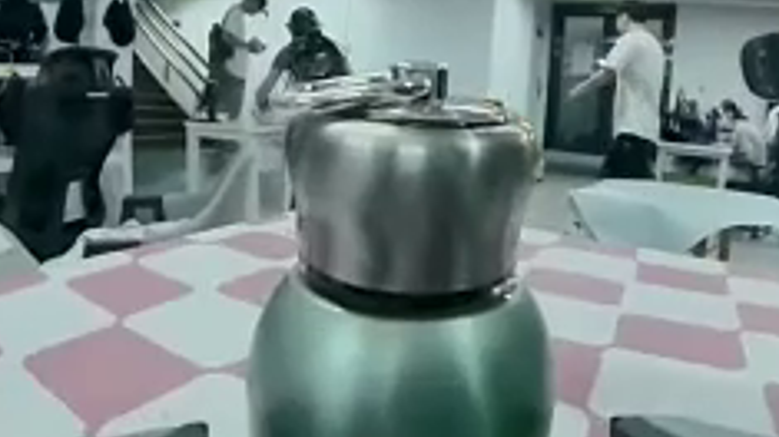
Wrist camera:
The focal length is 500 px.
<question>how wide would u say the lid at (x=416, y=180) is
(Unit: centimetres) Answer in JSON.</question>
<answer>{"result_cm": 4.4}</answer>
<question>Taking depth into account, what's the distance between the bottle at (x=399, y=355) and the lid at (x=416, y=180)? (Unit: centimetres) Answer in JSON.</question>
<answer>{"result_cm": 3.2}</answer>
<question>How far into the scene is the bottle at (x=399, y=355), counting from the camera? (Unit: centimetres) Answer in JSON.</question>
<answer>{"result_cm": 8.7}</answer>
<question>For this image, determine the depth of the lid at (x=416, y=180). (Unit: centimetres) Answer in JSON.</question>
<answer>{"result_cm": 8.4}</answer>
